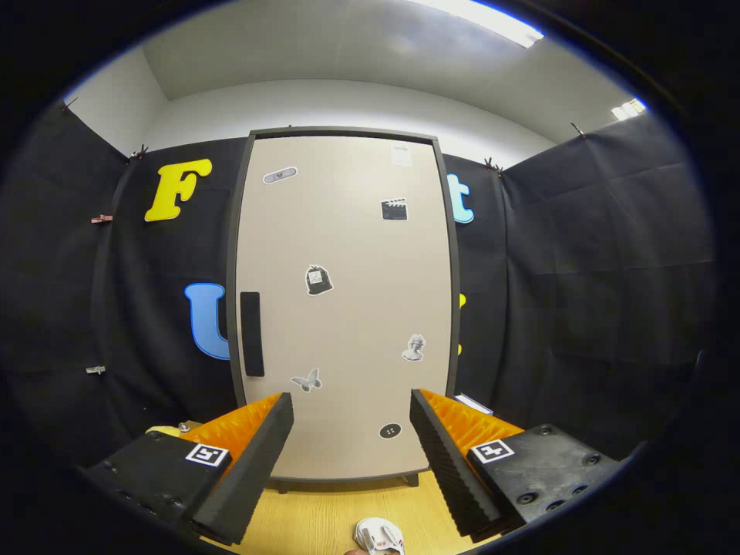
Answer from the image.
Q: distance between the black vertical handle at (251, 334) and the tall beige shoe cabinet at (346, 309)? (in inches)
5.8 in
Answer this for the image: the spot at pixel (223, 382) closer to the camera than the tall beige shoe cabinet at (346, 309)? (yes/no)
no
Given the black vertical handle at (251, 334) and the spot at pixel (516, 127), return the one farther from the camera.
the spot at pixel (516, 127)
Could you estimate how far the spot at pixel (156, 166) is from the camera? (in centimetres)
70.7 cm
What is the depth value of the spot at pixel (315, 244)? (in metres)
0.371 m
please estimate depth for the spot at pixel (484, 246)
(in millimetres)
1058 mm
